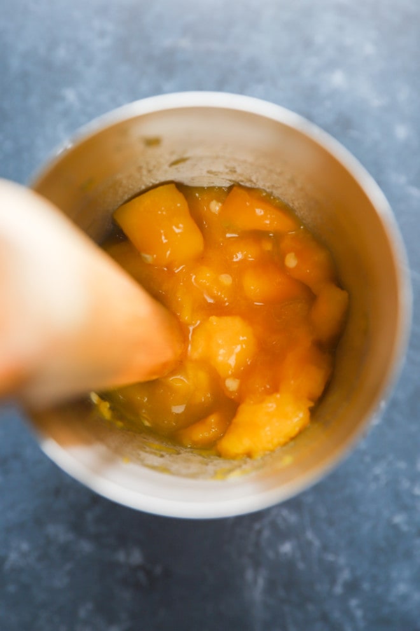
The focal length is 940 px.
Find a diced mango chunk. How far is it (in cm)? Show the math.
Location: (264, 425)
Edge pixels: (217, 450), (307, 402)
Span in pixels = sqrt((307 - 217)**2 + (450 - 402)**2) = 102 px
Real span ~ 2.8 cm
Distance from the camera = focal length * real span / span in pixels = 940 * 2.8 / 102 = 25.8 cm
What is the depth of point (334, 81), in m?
0.322
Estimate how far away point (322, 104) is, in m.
0.321
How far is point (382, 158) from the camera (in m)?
0.320
